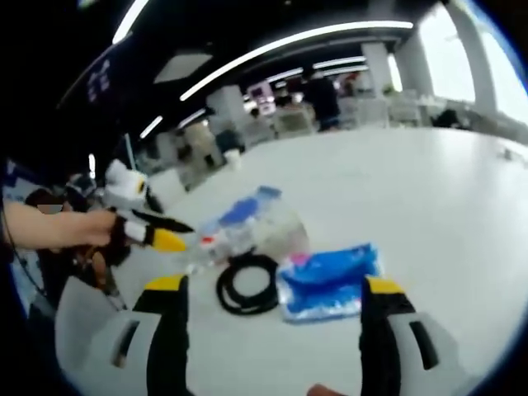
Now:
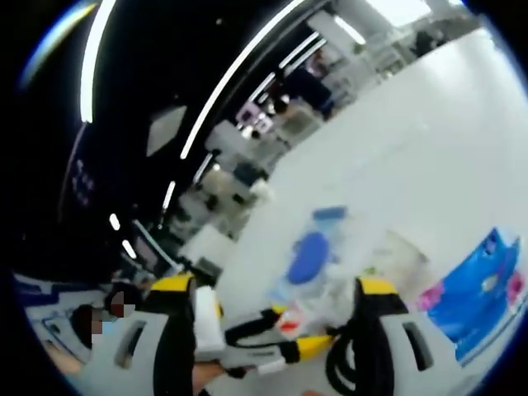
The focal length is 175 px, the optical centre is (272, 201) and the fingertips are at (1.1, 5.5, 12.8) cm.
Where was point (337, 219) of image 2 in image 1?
[271, 197]
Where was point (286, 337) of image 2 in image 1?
[201, 246]
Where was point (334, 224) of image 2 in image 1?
[268, 199]
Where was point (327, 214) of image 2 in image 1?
[267, 191]
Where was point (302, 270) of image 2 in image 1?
[232, 217]
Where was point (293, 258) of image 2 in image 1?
[229, 211]
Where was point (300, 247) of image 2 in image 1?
[238, 204]
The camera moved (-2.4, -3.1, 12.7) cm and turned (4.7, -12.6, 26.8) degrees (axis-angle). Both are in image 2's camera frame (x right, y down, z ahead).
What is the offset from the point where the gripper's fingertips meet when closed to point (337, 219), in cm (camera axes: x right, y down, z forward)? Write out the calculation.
Match in image 1: (271, 197)
Lens distortion: too large to triangulate
Depth ≈ 30.3 cm
Right of the camera ≈ 11.9 cm
Down from the camera ≈ 3.4 cm
Offset = (right, down, depth) − fingertips = (11.9, 3.4, 30.3) − (1.1, 5.5, 12.8) = (10.8, -2.1, 17.5) cm
Would closing now pinch that exact spot? no
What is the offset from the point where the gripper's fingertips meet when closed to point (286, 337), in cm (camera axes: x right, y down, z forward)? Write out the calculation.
Match in image 1: (201, 246)
Lens distortion: too large to triangulate
Depth ≈ 16.7 cm
Right of the camera ≈ 1.8 cm
Down from the camera ≈ 16.6 cm
Offset = (right, down, depth) − fingertips = (1.8, 16.6, 16.7) − (1.1, 5.5, 12.8) = (0.7, 11.1, 3.9) cm
Would closing now pinch that exact spot? no
